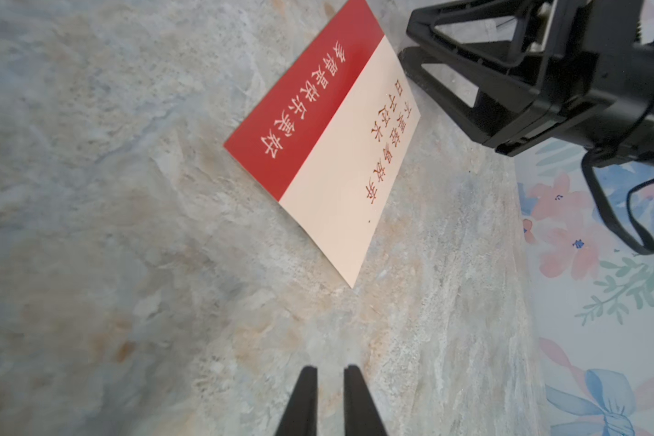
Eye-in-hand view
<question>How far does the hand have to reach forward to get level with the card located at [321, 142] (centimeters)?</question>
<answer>12.9 centimeters</answer>
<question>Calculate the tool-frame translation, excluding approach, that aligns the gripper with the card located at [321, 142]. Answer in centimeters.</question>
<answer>left 0.7 centimeters; up 3.1 centimeters</answer>
